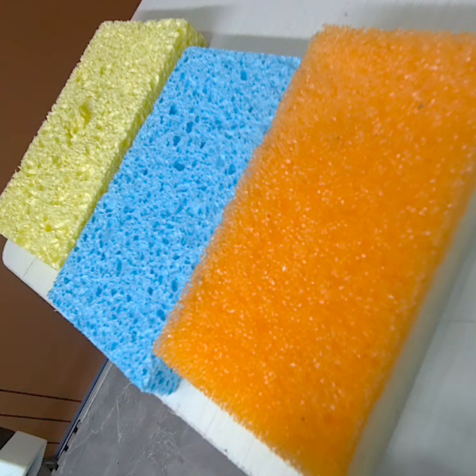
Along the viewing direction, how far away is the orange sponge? approx. 4.4 inches
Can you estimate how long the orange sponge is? approx. 4.4 inches
